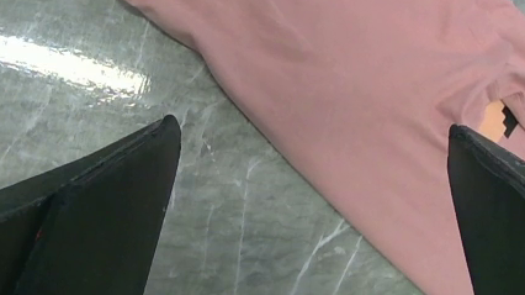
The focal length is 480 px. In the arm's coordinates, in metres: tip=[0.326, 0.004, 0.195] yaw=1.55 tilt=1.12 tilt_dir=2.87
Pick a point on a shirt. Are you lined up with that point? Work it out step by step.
Shirt: pixel (358, 24)
Going straight down, the gripper lands at: (196, 146)
Offset right in the picture ≈ 0.116 m
Offset up in the picture ≈ 0.095 m
Picture right, in the arm's axes = (cos(yaw), sin(yaw)) = (cos(1.55), sin(1.55)) = (0.021, 1.000)
Picture up, in the arm's axes = (-sin(yaw), cos(yaw)) = (-1.000, 0.021)
Move = offset right × picture right + offset up × picture up = 0.116 × (0.021, 1.000) + 0.095 × (-1.000, 0.021) = (-0.093, 0.118) m
New position = tip + move = (0.326, 0.004) + (-0.093, 0.118) = (0.233, 0.122) m
Length of the move = √((-0.093)² + 0.118²) = 0.150 m
Lined up (within 0.02 m)? 0.150 ≥ 0.02, so no
